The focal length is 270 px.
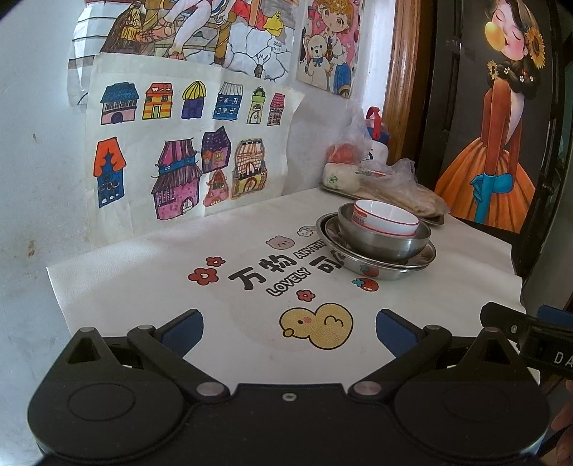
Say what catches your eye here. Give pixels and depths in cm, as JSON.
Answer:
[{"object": "white bench", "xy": [143, 287], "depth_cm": 23.6}, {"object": "steel bowl", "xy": [380, 240], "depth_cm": 29.5}]

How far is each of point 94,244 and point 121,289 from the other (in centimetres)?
9.8

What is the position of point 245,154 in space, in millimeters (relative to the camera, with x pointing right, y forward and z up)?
(-72, 426, 154)

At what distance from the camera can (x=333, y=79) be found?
1.746 feet

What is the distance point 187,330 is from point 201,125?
1.027ft

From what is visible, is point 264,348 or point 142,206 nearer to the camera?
point 264,348

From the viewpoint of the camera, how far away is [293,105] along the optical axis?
457 millimetres

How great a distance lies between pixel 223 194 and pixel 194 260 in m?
0.160

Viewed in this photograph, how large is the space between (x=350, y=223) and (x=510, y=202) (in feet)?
3.623

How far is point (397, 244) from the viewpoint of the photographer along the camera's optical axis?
0.962 ft

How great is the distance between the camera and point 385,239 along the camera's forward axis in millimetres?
293

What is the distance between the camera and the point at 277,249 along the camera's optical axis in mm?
342

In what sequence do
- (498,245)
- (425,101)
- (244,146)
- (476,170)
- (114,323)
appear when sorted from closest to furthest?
(114,323) → (244,146) → (498,245) → (425,101) → (476,170)

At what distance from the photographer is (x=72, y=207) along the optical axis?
0.229 metres

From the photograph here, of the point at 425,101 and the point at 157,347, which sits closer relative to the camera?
the point at 157,347

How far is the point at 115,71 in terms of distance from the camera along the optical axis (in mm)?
201

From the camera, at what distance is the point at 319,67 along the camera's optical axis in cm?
47.6

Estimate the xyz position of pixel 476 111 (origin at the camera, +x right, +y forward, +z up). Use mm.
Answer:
(711, 730, 514)
